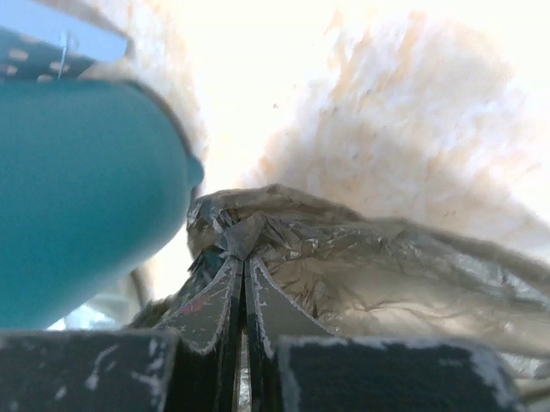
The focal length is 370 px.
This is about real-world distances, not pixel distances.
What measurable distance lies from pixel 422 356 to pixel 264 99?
32.0 centimetres

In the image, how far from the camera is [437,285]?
0.908 feet

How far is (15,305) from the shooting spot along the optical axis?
24.1 centimetres

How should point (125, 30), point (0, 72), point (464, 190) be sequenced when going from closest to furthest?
1. point (464, 190)
2. point (0, 72)
3. point (125, 30)

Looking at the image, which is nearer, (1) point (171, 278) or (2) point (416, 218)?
(2) point (416, 218)

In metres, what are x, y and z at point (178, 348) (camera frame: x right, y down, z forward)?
(-0.009, 0.014, 0.035)

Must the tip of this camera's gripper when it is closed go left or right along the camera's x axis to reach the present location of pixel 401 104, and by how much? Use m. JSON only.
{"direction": "right", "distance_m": 0.104}

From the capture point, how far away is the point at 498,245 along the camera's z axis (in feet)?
0.899

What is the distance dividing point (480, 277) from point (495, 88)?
13.0 cm

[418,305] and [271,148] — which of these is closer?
[418,305]

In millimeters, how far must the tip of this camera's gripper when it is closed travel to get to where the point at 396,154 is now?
186

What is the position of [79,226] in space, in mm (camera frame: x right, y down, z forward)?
(-150, 15, 275)

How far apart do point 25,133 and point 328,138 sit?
23.0cm

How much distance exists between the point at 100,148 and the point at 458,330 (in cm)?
31.6

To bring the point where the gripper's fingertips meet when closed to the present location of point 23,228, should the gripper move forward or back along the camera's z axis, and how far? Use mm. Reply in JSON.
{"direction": "forward", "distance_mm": 89}

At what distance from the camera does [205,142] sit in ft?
1.277

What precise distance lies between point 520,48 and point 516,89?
0.024 meters

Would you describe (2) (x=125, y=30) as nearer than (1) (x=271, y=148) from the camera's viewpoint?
No

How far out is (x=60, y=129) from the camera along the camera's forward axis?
27.6 cm

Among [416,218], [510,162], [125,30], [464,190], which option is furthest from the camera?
[125,30]

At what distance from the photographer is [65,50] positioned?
1.109 feet

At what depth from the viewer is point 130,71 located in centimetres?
41.1

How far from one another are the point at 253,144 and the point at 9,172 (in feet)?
0.660

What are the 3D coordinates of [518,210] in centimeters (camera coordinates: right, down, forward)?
(16.5, 0.3, 26.0)

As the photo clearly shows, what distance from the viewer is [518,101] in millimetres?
239

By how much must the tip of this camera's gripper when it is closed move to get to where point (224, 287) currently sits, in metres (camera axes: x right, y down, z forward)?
(-0.002, 0.001, -0.047)

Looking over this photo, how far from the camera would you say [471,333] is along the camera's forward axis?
286mm
